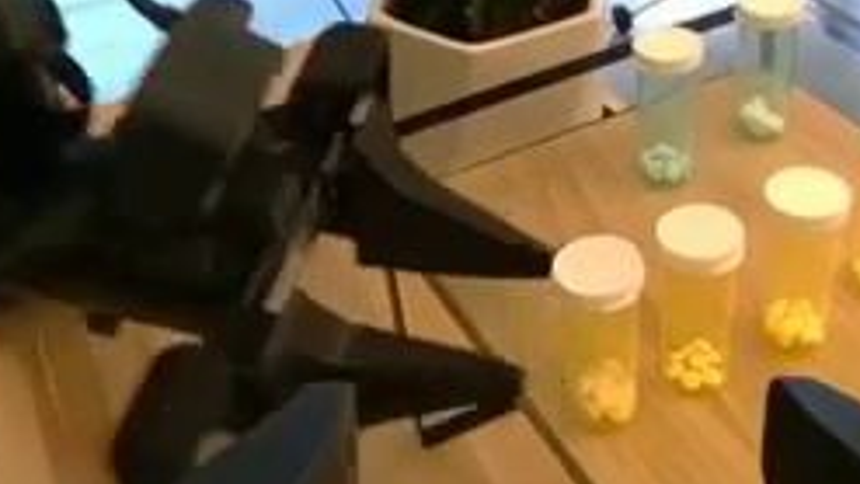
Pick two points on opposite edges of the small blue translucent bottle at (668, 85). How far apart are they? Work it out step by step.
True size ≈ 6.4 cm
Edges: (668, 29), (668, 186)
Size in the image = 186 − 29 = 157 px
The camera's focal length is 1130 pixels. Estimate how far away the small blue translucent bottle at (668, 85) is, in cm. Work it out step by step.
Depth = focal length × true size ÷ size in the image = 1130 × 6.4 ÷ 157 = 46.1 cm
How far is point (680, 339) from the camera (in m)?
0.367
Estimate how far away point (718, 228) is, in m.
0.344
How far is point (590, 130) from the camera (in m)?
0.500
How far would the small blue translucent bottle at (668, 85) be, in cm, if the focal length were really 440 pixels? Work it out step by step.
Depth = focal length × true size ÷ size in the image = 440 × 6.4 ÷ 157 = 17.9 cm
